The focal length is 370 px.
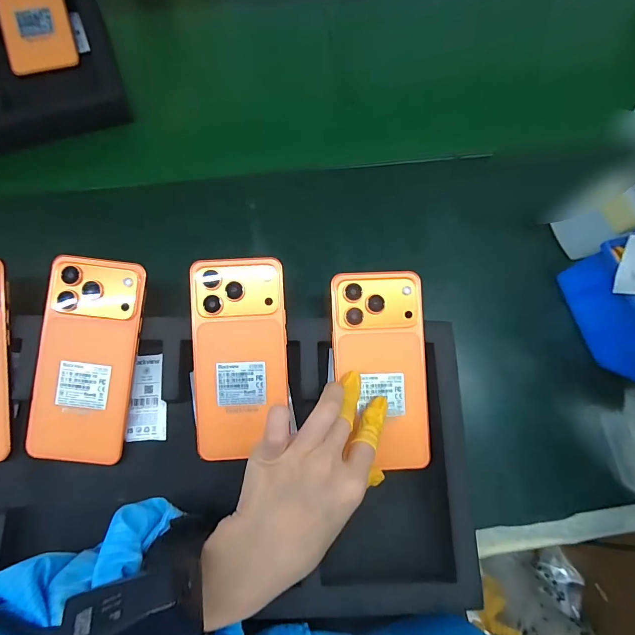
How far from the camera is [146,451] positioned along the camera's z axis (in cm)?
29.3

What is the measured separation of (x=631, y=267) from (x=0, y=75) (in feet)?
2.105

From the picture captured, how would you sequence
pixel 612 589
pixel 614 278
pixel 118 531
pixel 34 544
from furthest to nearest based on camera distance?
pixel 612 589
pixel 614 278
pixel 34 544
pixel 118 531

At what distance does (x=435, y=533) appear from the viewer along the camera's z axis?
285 mm

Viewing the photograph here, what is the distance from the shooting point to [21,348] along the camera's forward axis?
0.282 m

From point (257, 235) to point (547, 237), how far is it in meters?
0.304

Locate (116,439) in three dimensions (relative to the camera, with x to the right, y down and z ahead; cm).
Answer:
(-16.3, 9.9, 27.9)

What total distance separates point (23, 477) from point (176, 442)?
11.8 centimetres

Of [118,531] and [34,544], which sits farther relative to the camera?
[34,544]

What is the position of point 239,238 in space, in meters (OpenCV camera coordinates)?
(-0.081, -0.079, 0.368)

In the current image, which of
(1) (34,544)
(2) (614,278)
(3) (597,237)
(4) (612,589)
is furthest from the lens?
(4) (612,589)

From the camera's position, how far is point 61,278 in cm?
28.3

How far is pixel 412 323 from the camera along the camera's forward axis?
1.040 ft

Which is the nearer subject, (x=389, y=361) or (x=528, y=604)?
(x=389, y=361)

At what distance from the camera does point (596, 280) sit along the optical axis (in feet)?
1.152

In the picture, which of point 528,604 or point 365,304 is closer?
point 365,304

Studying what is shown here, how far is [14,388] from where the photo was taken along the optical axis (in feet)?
0.908

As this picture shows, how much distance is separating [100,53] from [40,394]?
0.385 meters

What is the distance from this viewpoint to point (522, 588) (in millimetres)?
720

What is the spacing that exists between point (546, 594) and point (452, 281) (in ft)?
2.369

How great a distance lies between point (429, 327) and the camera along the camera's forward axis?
329mm

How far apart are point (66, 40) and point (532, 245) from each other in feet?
1.848

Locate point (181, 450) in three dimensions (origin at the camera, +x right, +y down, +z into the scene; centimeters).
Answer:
(-11.7, 11.3, 29.8)
